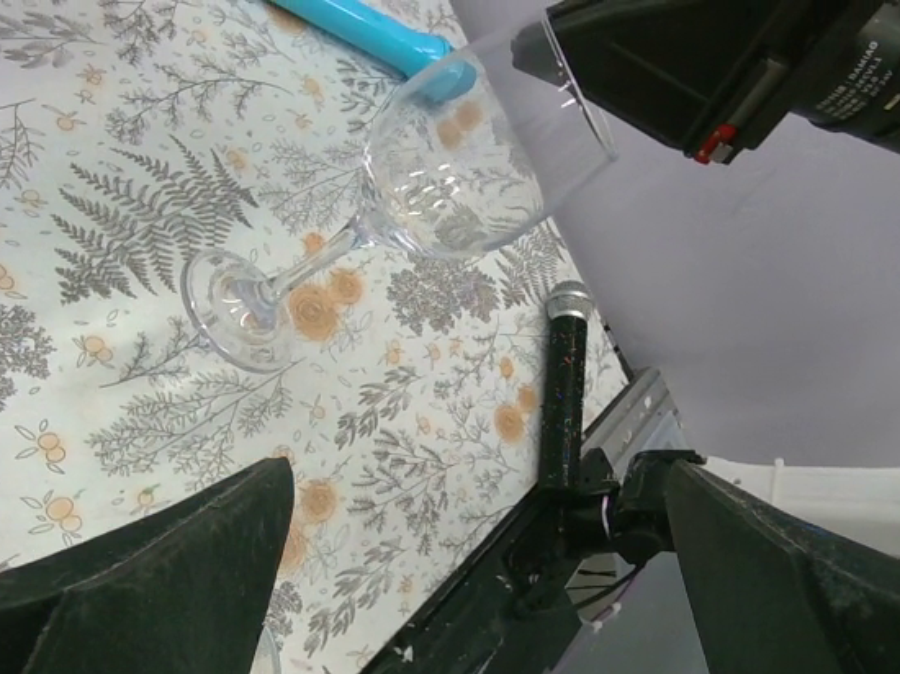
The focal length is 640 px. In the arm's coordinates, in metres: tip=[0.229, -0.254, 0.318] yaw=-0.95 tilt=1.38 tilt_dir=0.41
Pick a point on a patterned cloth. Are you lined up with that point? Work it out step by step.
Patterned cloth: pixel (151, 131)
Going straight down, the gripper lands at: (82, 584)
Offset right in the picture ≈ -0.029 m, ignoring height (the point only appears right of the landing spot because of the viewpoint)
Offset up in the picture ≈ 0.288 m
Picture right, in the arm's axes = (cos(yaw), sin(yaw)) = (cos(-0.95), sin(-0.95)) = (0.582, -0.813)
Picture up, in the arm's axes = (-sin(yaw), cos(yaw)) = (0.813, 0.582)
Move = offset right * picture right + offset up * picture up = -0.029 * (0.582, -0.813) + 0.288 * (0.813, 0.582) = (0.217, 0.191) m
New position = tip + move = (0.229, -0.254) + (0.217, 0.191) = (0.446, -0.063) m
Length of the move = sqrt(0.217^2 + 0.191^2) = 0.289 m
Lined up (within 0.02 m)? 0.289 >= 0.02, so no
